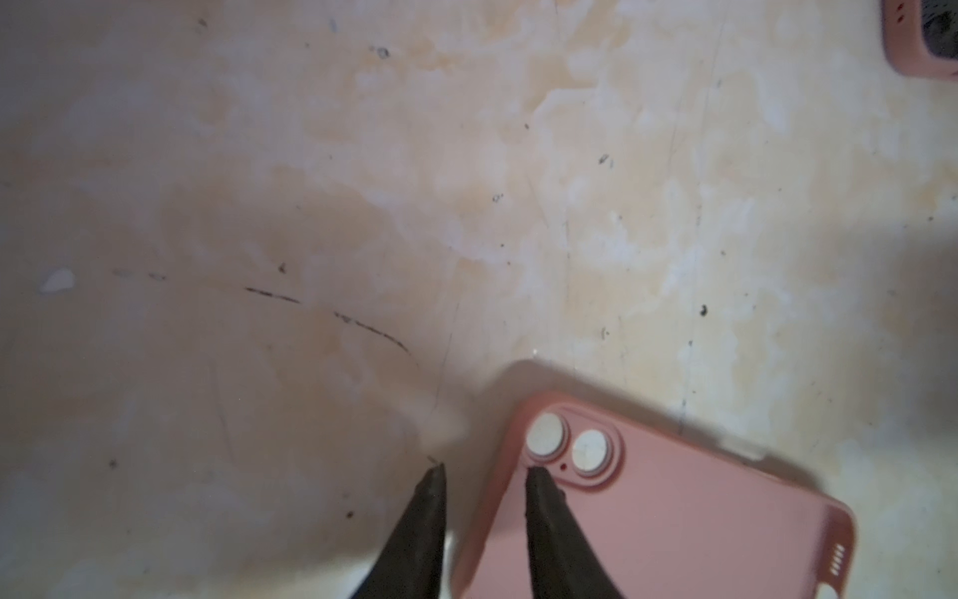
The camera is 105 mm above the table.
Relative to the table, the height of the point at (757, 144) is 0 mm.
